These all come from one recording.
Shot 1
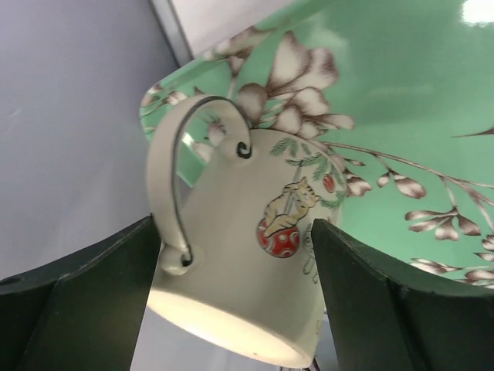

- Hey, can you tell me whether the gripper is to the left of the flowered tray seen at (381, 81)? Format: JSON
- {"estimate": true}
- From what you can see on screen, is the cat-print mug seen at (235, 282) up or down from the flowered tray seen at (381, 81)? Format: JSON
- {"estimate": "down"}
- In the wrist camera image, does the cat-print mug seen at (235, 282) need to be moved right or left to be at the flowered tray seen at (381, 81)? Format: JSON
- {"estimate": "right"}
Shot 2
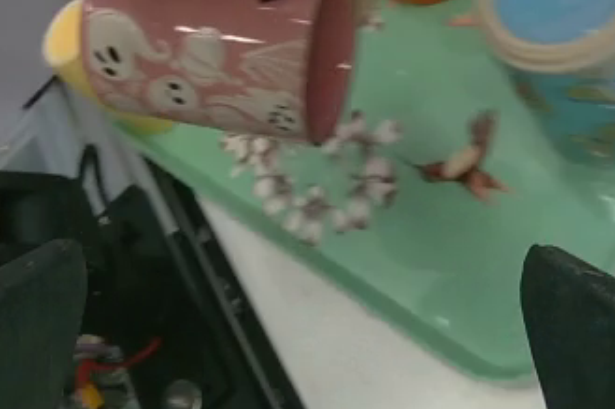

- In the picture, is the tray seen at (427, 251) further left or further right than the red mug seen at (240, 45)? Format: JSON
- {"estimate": "right"}
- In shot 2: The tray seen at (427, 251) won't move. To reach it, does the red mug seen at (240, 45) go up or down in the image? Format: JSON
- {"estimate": "down"}
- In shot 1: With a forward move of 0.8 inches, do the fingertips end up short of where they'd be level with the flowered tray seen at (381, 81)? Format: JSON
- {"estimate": true}
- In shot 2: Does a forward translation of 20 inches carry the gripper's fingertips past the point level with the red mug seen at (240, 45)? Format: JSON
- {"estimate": true}
